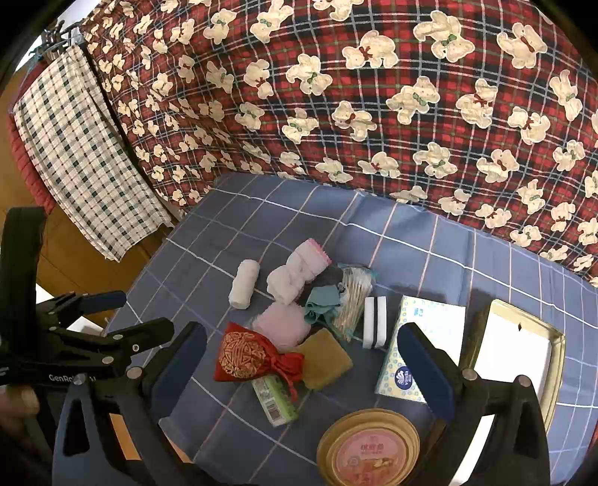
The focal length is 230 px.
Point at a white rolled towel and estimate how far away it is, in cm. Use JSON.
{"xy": [244, 279], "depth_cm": 36.2}
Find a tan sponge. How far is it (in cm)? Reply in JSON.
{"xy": [325, 359], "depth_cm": 25.7}
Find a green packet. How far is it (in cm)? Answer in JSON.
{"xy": [275, 404], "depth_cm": 22.6}
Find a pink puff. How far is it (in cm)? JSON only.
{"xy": [282, 325], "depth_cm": 30.2}
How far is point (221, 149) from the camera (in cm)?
56.5
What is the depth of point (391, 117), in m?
0.28
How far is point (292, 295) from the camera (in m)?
0.32
